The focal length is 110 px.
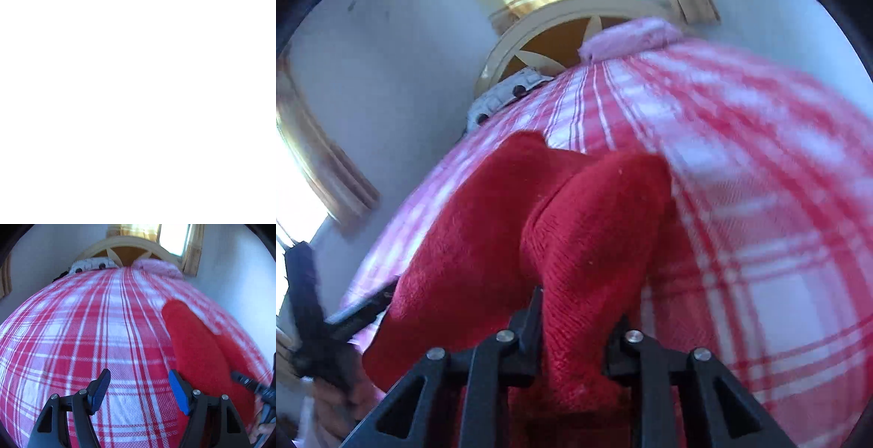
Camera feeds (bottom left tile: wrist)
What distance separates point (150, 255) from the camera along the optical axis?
3.850 ft

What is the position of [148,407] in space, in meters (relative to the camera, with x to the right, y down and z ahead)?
(0.014, 0.090, 0.126)

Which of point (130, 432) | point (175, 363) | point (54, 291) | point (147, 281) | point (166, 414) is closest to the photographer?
point (130, 432)

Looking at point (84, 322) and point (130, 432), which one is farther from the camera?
point (84, 322)

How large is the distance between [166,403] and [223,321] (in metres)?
0.52

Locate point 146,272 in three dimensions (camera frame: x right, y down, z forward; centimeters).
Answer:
(8.3, -75.0, 95.3)

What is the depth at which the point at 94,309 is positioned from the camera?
27.5 centimetres

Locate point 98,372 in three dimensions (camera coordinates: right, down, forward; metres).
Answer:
(-0.062, 0.047, 0.153)

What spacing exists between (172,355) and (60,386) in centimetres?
20.8

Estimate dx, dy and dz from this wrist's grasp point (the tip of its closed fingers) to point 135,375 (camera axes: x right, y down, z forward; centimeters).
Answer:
(-0.4, 1.7, 3.1)

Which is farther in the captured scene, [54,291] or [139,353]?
[54,291]

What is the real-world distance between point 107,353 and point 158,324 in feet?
0.50

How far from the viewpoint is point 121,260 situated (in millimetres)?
1206

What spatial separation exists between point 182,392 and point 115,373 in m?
0.11

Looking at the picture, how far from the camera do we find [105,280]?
549mm

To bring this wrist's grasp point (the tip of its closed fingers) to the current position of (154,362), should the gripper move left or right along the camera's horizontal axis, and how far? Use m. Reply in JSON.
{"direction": "right", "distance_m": 0.029}

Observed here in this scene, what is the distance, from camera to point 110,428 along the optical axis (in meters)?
0.10

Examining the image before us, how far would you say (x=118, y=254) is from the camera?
113.1 cm

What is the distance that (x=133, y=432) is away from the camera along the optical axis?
0.314ft

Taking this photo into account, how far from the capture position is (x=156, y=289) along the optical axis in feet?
1.69

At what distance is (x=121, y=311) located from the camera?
28.7 centimetres

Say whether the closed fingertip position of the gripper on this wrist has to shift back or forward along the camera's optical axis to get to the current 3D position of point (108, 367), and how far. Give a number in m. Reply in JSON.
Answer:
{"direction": "forward", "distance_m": 0.032}

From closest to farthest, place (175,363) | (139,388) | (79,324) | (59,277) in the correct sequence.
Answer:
(139,388)
(175,363)
(79,324)
(59,277)

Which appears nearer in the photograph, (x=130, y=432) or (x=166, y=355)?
(x=130, y=432)

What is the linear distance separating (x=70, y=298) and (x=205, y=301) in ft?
2.55

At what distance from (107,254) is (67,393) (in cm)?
171.9

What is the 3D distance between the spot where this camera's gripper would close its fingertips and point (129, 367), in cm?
4.2
